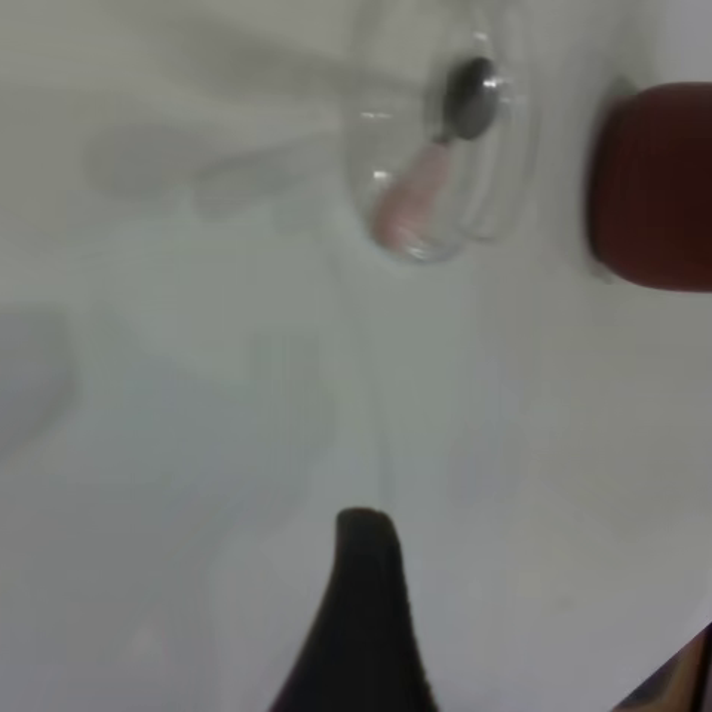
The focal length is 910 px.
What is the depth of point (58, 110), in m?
0.182
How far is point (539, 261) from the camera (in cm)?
37.7
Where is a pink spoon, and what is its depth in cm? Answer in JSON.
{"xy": [423, 186], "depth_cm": 29.5}
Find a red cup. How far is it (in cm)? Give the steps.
Location: (665, 186)
Opposite edges: (658, 86), (658, 288)
Apparent size = 288 − 86 = 202 px
Physical size ≈ 8.8 cm
Distance from the camera = focal length × physical size / apparent size = 910 × 8.8 / 202 = 39.6 cm
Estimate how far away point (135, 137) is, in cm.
19.9
